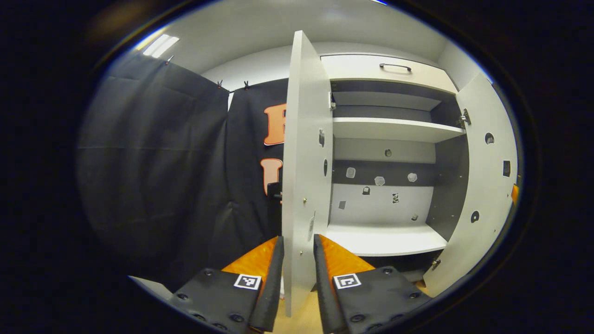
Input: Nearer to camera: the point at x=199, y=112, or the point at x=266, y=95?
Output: the point at x=199, y=112
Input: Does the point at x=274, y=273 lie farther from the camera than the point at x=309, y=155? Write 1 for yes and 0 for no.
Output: 0
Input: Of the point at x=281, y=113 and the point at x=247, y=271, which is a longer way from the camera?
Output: the point at x=281, y=113
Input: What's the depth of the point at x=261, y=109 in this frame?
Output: around 42.0cm
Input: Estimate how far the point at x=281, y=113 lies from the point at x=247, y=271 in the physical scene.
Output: around 41.6cm
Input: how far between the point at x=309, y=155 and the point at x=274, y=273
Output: around 9.1cm
